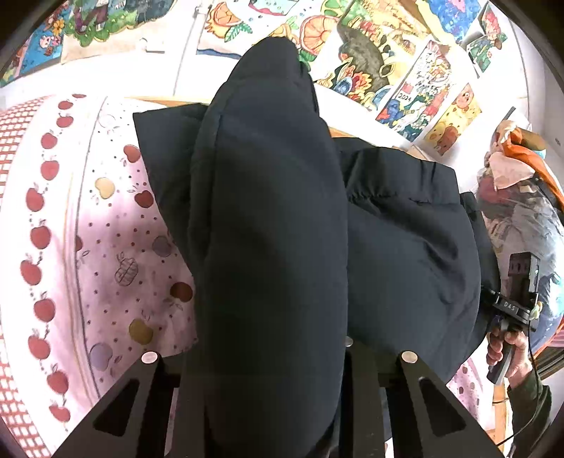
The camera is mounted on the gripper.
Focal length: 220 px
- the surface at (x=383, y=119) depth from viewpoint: 54.9 centimeters
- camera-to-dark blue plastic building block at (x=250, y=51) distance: not visible
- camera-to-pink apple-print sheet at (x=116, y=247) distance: 12.7 centimeters
